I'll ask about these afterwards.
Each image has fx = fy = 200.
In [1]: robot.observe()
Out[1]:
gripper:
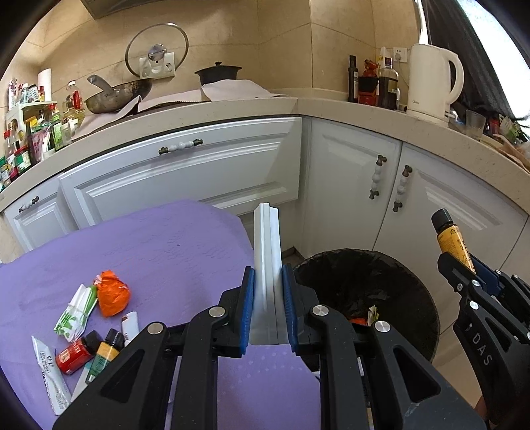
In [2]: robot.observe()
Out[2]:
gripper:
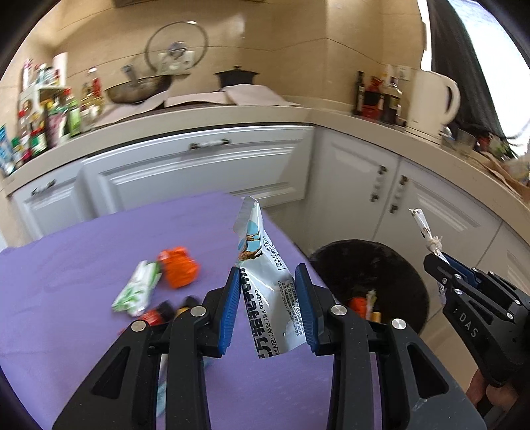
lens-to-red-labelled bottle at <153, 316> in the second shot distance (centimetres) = 17.0
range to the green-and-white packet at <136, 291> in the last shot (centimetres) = 18.7
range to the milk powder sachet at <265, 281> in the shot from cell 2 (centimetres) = 11.5
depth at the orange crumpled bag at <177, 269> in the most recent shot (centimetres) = 21.7
